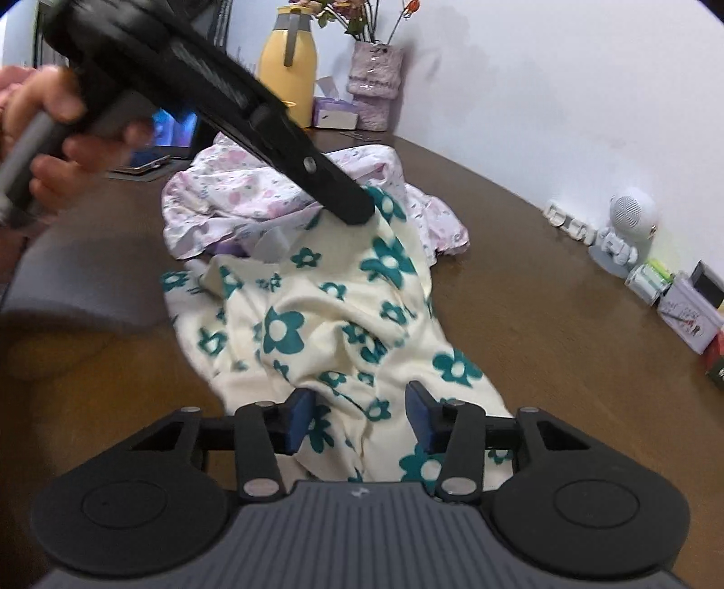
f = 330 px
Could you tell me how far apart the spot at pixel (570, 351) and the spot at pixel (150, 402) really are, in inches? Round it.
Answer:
13 inches
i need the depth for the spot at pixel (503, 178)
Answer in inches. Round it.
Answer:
24 inches
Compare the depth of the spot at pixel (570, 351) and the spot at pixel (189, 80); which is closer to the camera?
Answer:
The spot at pixel (189, 80)
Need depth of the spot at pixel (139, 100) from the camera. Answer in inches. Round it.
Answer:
5 inches
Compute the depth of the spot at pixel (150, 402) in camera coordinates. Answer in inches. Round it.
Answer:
7 inches
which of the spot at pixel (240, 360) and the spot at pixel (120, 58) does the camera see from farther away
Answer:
The spot at pixel (240, 360)
